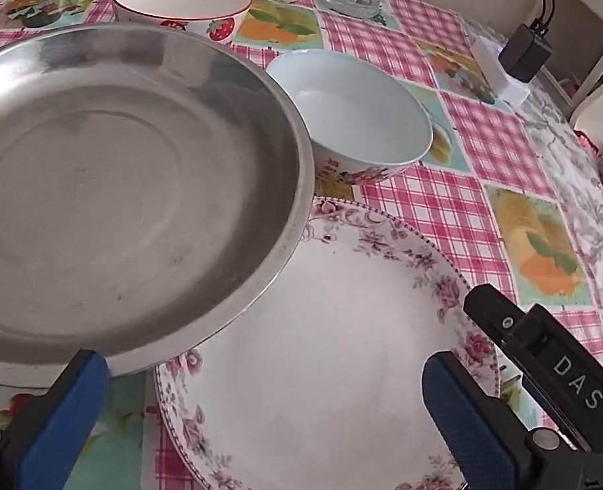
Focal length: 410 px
Q1. Tell me if the spot at (378, 439) is farther away than the spot at (516, 395). (yes/no)
A1. No.

Q2. The spot at (144, 418) or the spot at (577, 102), which one's closer?
A2. The spot at (144, 418).

Q3. Which is closer: the spot at (548, 302), the spot at (157, 262)?
A3. The spot at (157, 262).

Q4. I need the actual distance from the spot at (516, 395) to the spot at (378, 439), not the on-screen one.
A4. About 11.5 centimetres.

